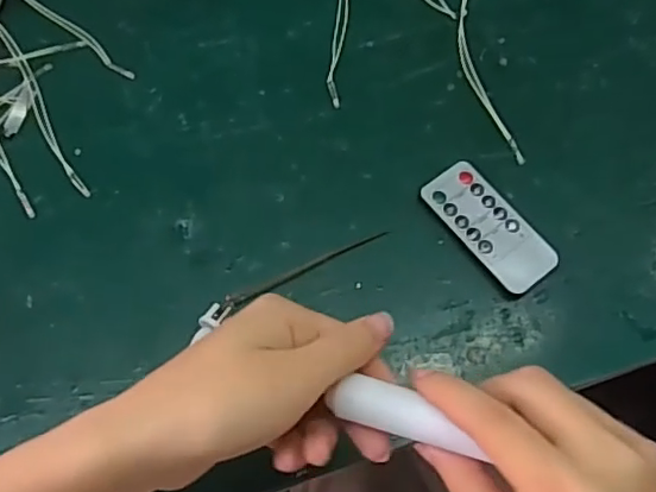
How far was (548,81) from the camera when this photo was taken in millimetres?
447

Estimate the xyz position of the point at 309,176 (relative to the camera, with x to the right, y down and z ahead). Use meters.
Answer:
(-0.011, -0.042, 0.411)

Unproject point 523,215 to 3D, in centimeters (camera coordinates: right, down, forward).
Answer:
(11.7, -1.8, 40.5)

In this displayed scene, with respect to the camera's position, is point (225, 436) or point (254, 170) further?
point (254, 170)

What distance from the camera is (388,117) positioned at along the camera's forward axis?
16.91 inches

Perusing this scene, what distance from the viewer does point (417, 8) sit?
1.536ft

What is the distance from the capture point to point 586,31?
1.530 ft

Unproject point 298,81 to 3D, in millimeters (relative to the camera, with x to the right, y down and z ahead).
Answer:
(-19, -106, 438)

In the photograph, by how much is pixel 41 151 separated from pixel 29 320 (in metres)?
0.106

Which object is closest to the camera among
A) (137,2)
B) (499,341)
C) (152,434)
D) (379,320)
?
(152,434)

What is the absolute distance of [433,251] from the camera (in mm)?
393

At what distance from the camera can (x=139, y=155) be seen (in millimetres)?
413

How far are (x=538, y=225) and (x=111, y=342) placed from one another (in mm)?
254

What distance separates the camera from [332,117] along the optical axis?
0.428 meters

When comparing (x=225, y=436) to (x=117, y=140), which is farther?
(x=117, y=140)

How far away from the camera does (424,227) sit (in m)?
0.398

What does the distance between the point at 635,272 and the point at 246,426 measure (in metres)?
0.263

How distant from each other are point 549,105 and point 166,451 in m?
0.324

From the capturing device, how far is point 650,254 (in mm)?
403

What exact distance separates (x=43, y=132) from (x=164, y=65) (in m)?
0.086

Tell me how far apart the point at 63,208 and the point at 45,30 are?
132mm

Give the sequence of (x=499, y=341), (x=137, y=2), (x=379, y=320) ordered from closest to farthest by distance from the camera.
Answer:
(x=379, y=320) < (x=499, y=341) < (x=137, y=2)

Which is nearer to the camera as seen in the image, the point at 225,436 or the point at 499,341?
the point at 225,436
